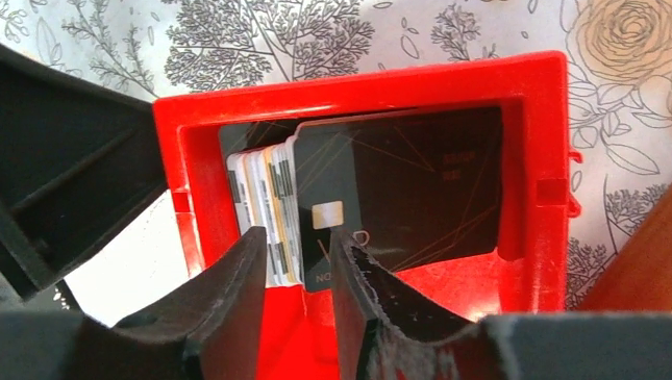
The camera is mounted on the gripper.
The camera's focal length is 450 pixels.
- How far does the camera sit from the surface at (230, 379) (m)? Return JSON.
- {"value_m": 0.074}
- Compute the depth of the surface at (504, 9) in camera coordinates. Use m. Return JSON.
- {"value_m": 0.178}
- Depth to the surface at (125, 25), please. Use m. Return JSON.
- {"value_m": 0.221}
